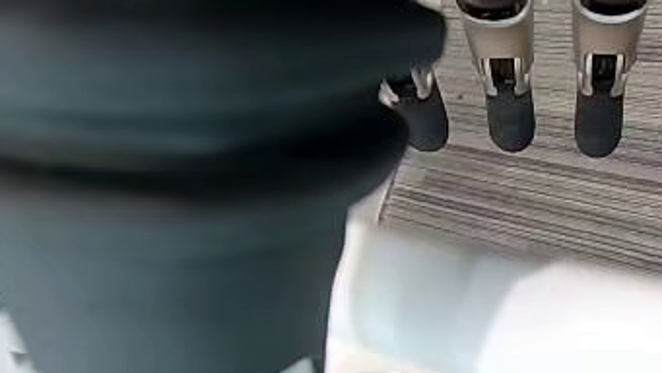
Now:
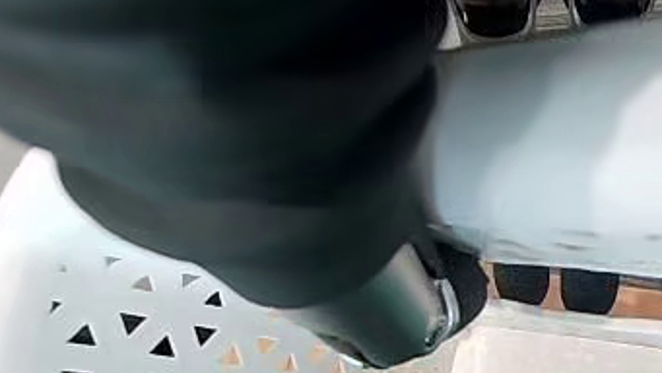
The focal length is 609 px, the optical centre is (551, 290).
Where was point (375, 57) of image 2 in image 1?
on the gripper
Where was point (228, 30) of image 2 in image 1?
on the gripper
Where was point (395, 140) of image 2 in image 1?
on the gripper
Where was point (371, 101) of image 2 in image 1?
on the gripper
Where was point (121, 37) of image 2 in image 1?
on the gripper
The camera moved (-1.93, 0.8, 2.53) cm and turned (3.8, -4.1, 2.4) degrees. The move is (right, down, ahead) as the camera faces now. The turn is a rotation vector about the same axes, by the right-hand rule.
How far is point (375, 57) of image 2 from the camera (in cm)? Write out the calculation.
Match in image 1: it moves with the camera, so can't triangulate
Depth by eye ≈ 5.5 cm
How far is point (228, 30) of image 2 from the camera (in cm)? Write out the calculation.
Match in image 1: it moves with the camera, so can't triangulate
Depth by eye ≈ 4.5 cm
